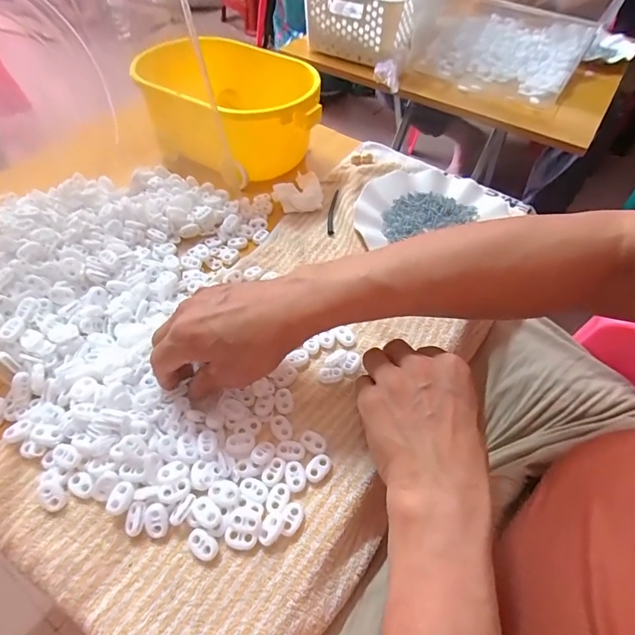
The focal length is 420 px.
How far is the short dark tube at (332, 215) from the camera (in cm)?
51.2
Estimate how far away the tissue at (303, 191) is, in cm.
51.7
